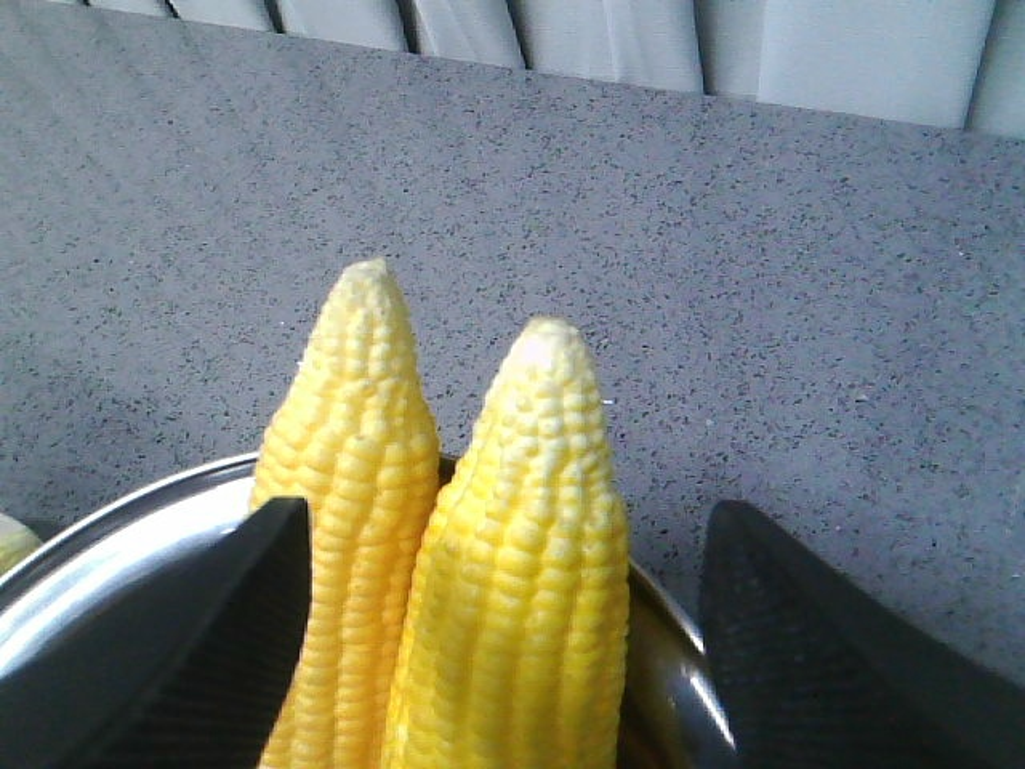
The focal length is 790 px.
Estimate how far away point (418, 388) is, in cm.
15.5
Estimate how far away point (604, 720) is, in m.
0.141
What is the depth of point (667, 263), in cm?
37.9
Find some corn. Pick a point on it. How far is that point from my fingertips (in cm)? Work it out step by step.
Where the fingertips would meet: at (512, 554), depth ≈ 12.0 cm
Corn: at (510, 664), depth ≈ 13.5 cm
Ahead = object depth - fingertip depth = 13.5 - 12.0 = 1.5 cm
Right of the fingertips ≈ 0.0 cm
Down from the fingertips ≈ 2.2 cm
Distance = √(ahead² + right² + down²) = √(1.5² + 0.0² + 2.2²) = 2.7 cm
